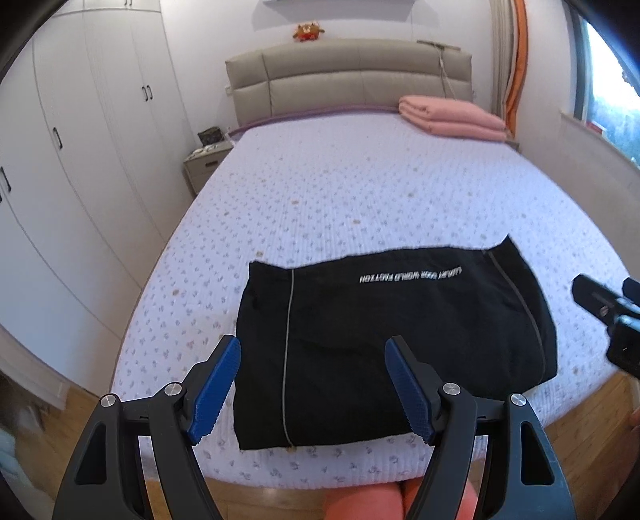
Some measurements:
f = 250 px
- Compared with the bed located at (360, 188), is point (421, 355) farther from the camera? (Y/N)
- N
